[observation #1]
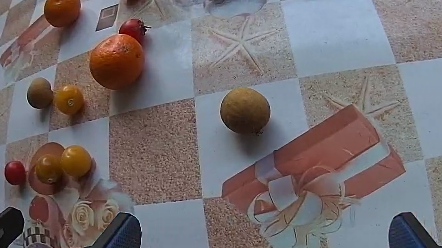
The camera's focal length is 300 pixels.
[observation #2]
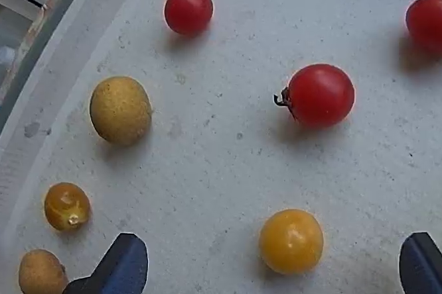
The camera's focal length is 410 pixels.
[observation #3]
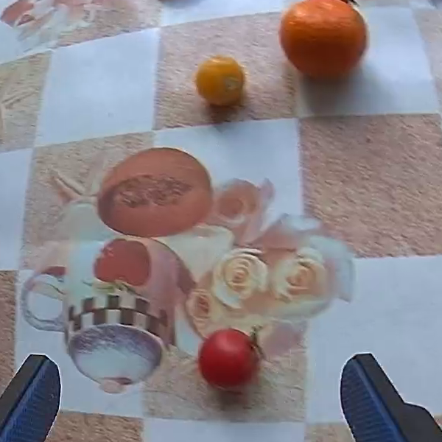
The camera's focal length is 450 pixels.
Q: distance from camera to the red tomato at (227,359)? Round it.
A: 6 in
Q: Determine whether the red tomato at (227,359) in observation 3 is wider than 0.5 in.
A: yes
